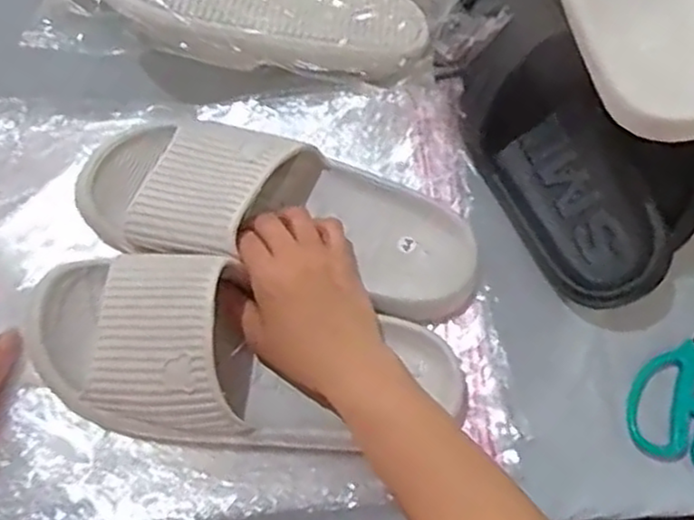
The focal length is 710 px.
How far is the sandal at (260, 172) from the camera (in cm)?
50.5
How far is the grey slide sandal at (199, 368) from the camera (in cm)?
46.4
